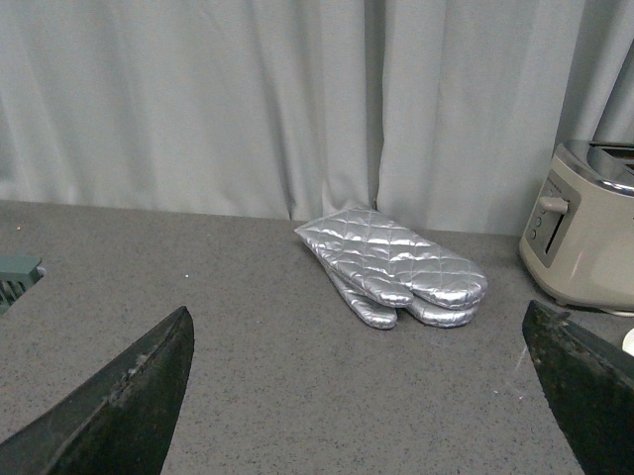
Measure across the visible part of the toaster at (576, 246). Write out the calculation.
True size ≈ 22.5 cm
Endpoints: (576, 141), (576, 304)
Size in the image = 304 − 141 = 163 px
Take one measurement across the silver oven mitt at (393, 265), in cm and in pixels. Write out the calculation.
True size ≈ 27.0 cm
Endpoints: (311, 221), (471, 307)
Size in the image = √((471 − 311)² + (307 − 221)²) = 182 px
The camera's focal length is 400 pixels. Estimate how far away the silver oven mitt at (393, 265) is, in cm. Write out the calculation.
Distance from the camera = focal length × true size ÷ size in the image = 400 × 27.0 ÷ 182 = 59.3 cm
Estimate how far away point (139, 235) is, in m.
0.66
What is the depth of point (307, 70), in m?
0.58
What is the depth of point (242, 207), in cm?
71.3
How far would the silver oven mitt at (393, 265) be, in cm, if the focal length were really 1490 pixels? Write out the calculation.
Distance from the camera = focal length × true size ÷ size in the image = 1490 × 27.0 ÷ 182 = 221.0 cm
